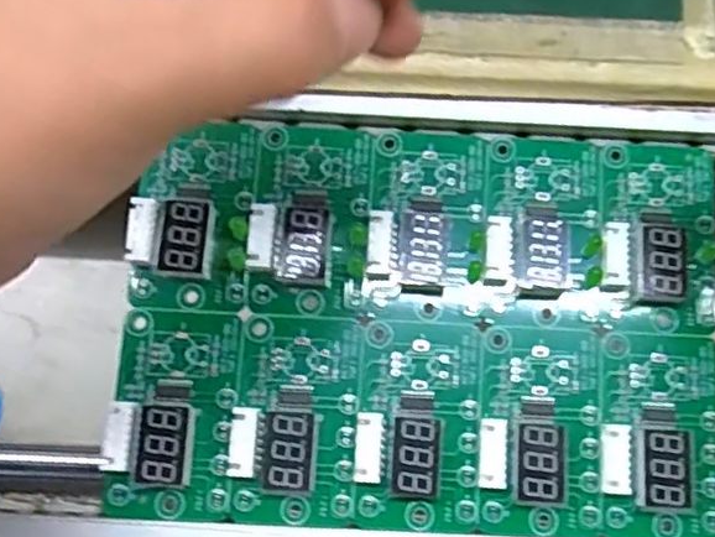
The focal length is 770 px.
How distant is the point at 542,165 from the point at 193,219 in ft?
0.365

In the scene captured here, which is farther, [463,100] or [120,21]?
[463,100]

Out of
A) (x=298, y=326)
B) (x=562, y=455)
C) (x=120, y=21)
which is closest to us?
(x=120, y=21)

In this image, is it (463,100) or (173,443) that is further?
(463,100)

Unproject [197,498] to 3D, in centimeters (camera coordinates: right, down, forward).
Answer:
(-4.7, 6.8, 22.7)

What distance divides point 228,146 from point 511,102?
92 millimetres

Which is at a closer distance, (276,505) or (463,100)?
(276,505)

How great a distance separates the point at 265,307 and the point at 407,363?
47 millimetres

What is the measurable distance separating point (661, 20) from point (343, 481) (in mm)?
175

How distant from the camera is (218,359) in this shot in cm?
23.6

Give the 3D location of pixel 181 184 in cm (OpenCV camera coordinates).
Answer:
(-5.5, -2.6, 25.1)

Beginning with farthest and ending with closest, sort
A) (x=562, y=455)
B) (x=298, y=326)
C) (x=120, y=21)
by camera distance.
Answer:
(x=298, y=326)
(x=562, y=455)
(x=120, y=21)

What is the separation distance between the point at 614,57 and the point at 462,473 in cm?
13.8

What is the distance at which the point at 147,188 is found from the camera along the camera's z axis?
0.251 meters

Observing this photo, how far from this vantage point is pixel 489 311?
23.5 cm

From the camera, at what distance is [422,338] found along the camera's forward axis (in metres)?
0.234

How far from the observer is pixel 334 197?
24.6 centimetres

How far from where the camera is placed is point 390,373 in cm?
23.2

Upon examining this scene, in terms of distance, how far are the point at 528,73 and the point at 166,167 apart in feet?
0.389

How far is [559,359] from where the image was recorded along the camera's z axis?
230 mm

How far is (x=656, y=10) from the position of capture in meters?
0.246

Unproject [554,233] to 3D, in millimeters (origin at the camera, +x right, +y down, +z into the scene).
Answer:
(61, -11, 233)

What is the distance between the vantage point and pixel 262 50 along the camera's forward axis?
0.453 ft
